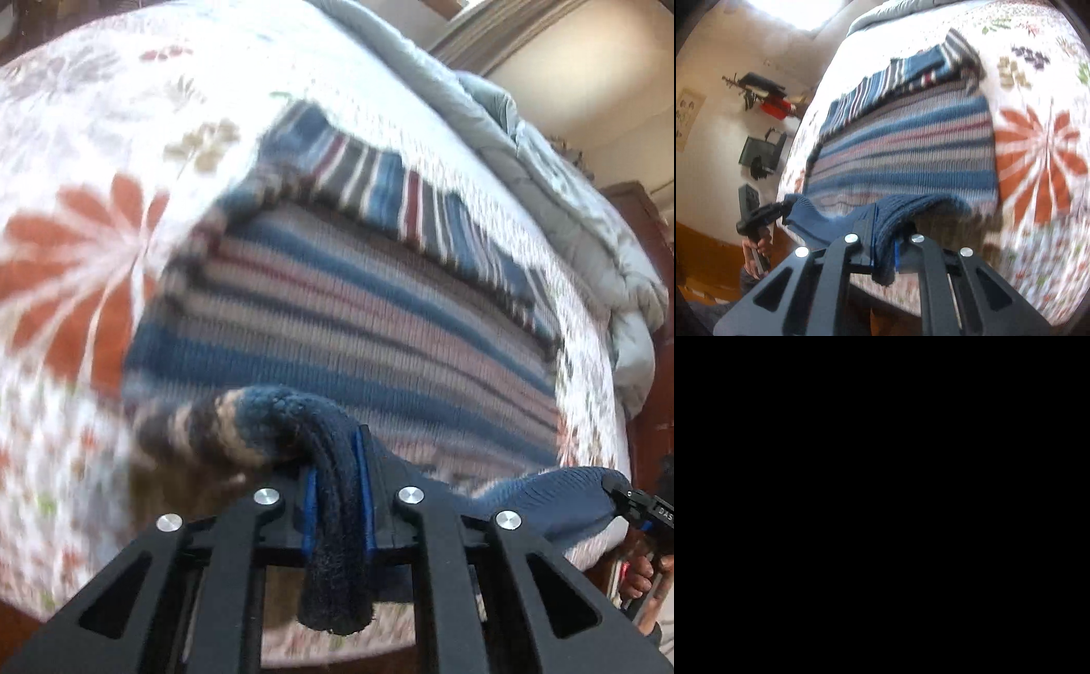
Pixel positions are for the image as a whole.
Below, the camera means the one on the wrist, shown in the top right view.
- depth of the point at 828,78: 860 millimetres.
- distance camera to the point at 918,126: 232 millimetres.
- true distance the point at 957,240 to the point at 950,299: 136 millimetres.
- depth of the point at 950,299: 39 millimetres.
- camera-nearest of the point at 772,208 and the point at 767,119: The point at 772,208.
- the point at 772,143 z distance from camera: 1844 millimetres.
